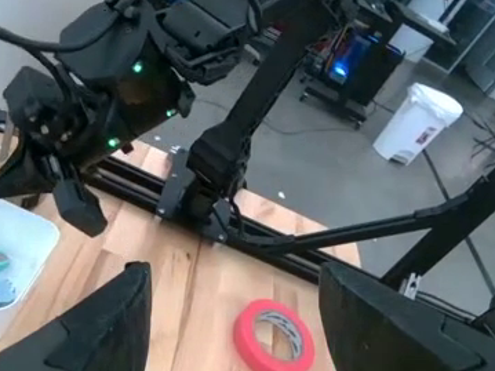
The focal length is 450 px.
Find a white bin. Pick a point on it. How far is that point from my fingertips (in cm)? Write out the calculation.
Where the fingertips would meet: at (239, 286), depth ≈ 11.0 cm
White bin: at (429, 112), depth ≈ 347.0 cm
Forward = object depth - fingertip depth = 347.0 - 11.0 = 336.0 cm
Right of the fingertips ≈ 180.0 cm
Down from the fingertips ≈ -77.1 cm
Straight-line distance = sqrt(forward^2 + right^2 + down^2) = sqrt(336.0^2 + 180.0^2 + (-77.1)^2) = 388.9 cm
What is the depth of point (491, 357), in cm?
6.2
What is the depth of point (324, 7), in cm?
52.0
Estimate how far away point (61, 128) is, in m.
0.365
